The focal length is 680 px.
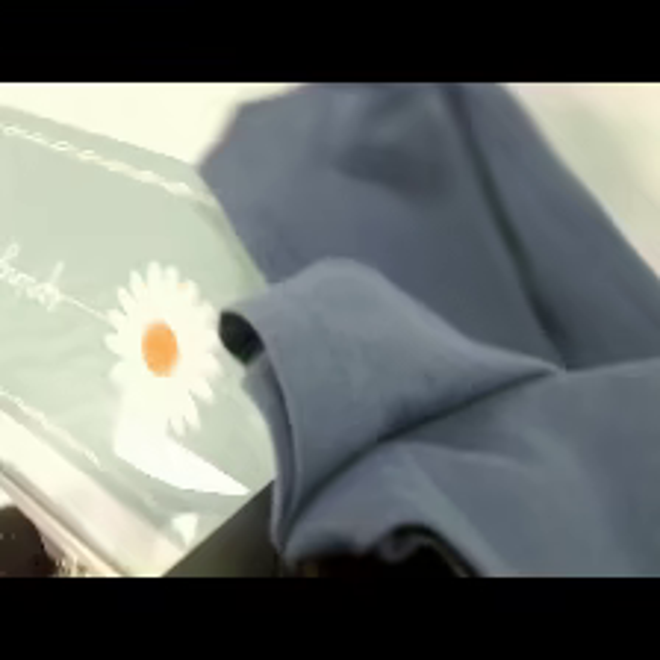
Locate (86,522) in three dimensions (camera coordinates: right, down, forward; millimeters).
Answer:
(-174, 136, 589)

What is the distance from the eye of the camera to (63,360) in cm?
58.2

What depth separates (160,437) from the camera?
520mm

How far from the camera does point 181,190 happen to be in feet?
1.554

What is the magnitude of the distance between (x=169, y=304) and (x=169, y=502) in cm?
15.3

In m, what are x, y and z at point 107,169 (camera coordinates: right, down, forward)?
(-0.138, -0.152, 0.521)

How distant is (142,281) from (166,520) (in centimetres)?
18.6

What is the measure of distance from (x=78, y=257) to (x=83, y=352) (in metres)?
0.078

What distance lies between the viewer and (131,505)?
1.808 ft

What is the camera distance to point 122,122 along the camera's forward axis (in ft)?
1.655

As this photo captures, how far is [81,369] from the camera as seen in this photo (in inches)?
22.42

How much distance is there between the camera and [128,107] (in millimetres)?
500

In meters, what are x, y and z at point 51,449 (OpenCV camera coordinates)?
(-0.211, 0.074, 0.608)

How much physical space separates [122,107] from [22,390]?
0.900 ft

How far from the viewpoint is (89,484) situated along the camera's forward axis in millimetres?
581

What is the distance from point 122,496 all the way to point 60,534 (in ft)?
0.334

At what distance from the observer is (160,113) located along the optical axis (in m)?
0.480

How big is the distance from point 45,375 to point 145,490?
0.149 meters
